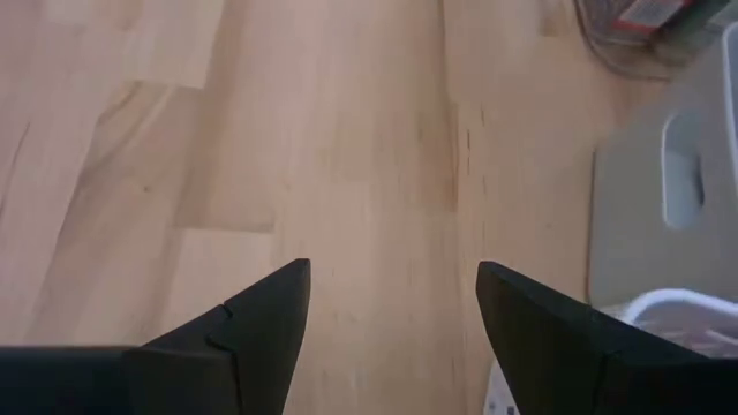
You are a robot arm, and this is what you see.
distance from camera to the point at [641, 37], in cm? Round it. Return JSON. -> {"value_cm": 24}
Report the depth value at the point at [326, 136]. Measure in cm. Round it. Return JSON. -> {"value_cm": 20}
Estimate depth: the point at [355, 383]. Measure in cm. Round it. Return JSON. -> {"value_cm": 16}
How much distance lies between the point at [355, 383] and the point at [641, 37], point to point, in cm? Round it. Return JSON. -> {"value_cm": 28}
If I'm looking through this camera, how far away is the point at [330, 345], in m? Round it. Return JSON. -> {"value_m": 0.16}
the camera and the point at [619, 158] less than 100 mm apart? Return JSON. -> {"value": false}
